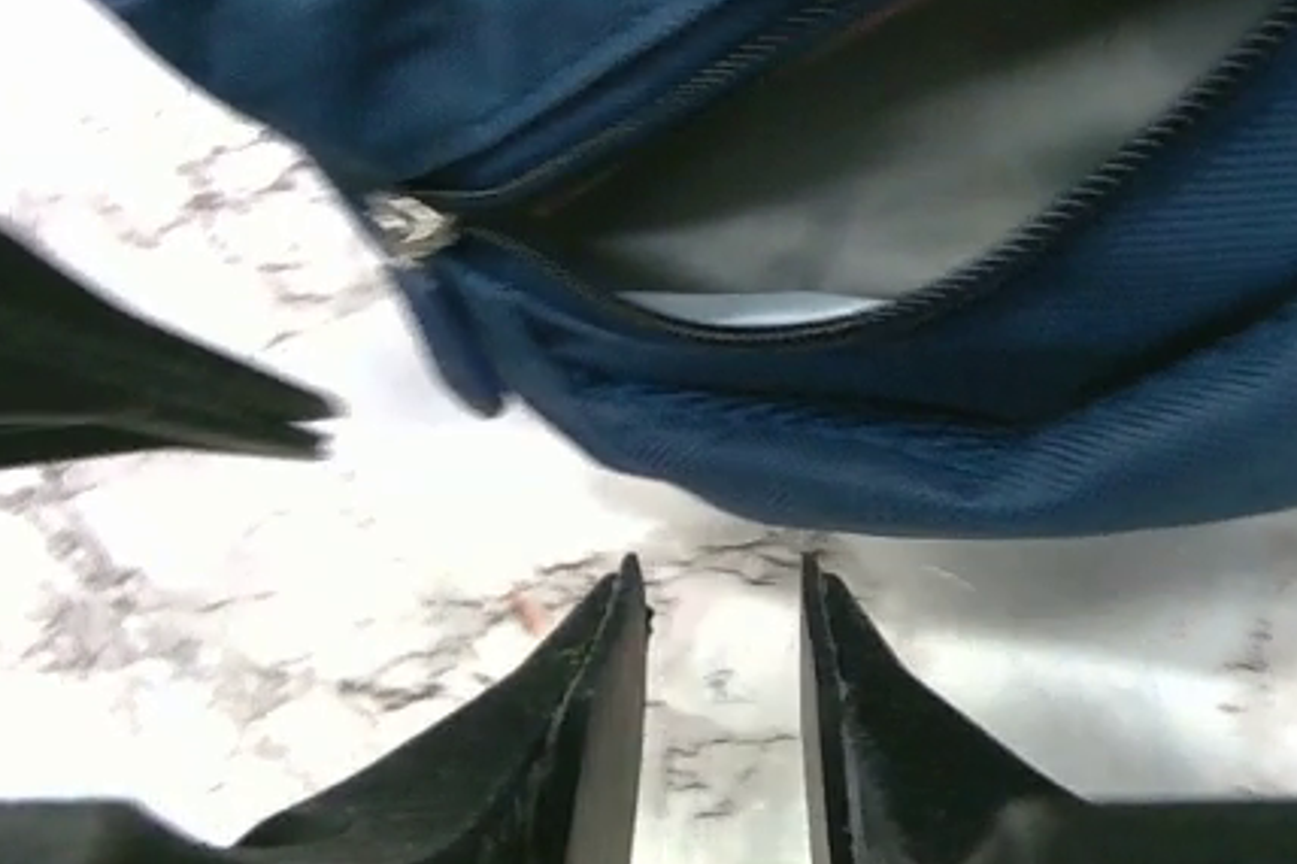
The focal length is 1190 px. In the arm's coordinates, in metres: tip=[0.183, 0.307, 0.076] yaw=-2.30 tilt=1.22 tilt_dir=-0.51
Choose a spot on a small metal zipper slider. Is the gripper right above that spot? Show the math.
Small metal zipper slider: at (416, 231)
Spot straight below the gripper: (923, 654)
Gap right in the picture ≈ -0.024 m
Gap up in the picture ≈ 0.045 m
Picture right, in the arm's axes = (cos(yaw), sin(yaw)) = (cos(-2.30), sin(-2.30)) = (-0.666, -0.746)
Picture up, in the arm's axes = (-sin(yaw), cos(yaw)) = (0.746, -0.666)
Move = gap right × picture right + gap up × picture up = -0.024 × (-0.666, -0.746) + 0.045 × (0.746, -0.666) = (0.050, -0.012) m
New position = tip + move = (0.183, 0.307) + (0.050, -0.012) = (0.233, 0.295) m
Length of the move = √(0.050² + (-0.012)²) = 0.051 m
Lined up (within 0.02 m)? 0.051 ≥ 0.02, so no
